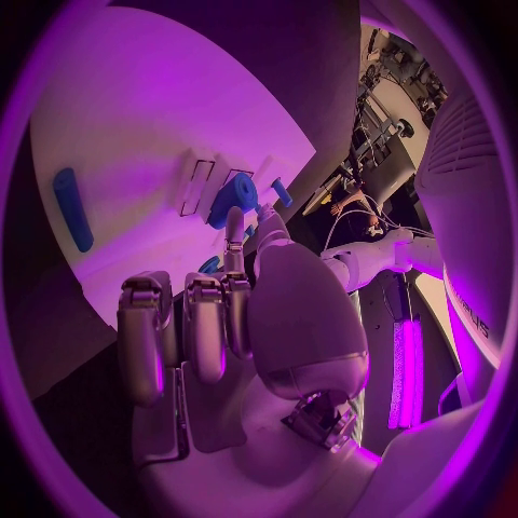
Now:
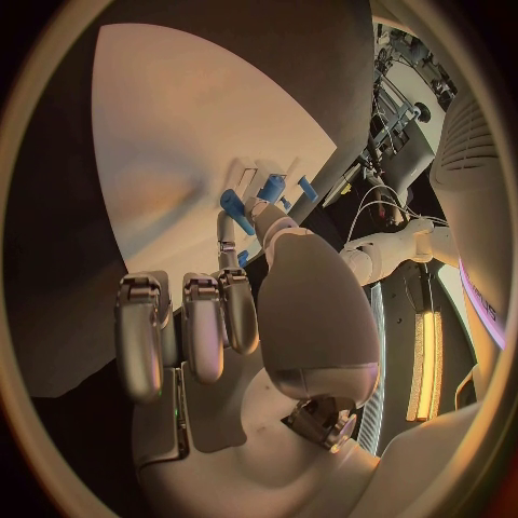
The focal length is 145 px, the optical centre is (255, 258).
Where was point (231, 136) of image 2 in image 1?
[181, 121]
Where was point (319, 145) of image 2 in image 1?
[298, 148]
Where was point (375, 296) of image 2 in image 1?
[354, 302]
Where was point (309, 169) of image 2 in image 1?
[284, 172]
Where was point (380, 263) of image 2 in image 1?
[358, 272]
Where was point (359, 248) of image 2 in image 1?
[336, 257]
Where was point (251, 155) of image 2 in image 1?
[210, 147]
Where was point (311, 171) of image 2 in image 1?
[287, 174]
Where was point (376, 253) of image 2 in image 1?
[353, 261]
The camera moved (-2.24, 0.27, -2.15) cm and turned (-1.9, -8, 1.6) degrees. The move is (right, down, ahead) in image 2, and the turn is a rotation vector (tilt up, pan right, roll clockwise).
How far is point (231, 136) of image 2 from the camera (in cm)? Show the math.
In image 1: (181, 121)
Lens distortion: too large to triangulate
Estimated depth ≈ 10.0 cm
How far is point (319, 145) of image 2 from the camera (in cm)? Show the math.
In image 1: (298, 148)
Lens distortion: too large to triangulate
Estimated depth ≈ 20.6 cm
